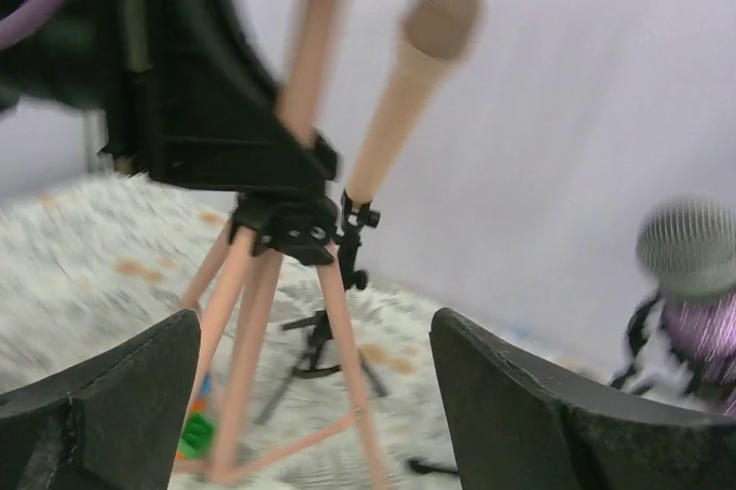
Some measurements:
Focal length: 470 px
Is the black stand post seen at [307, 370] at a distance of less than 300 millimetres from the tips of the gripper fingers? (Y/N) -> N
